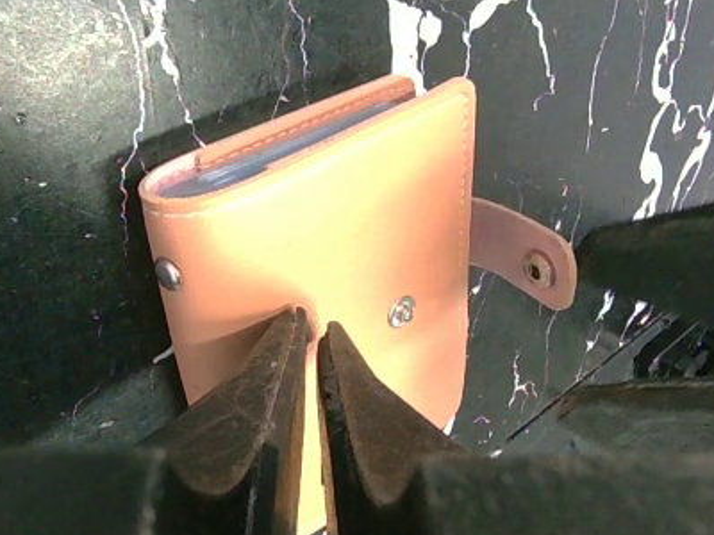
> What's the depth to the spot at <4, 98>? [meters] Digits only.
0.103
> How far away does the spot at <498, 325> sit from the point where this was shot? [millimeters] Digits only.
252
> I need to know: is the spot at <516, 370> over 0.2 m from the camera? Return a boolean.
true
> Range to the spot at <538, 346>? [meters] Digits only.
0.286
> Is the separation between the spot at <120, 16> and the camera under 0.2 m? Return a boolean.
true
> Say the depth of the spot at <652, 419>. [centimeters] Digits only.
13.7
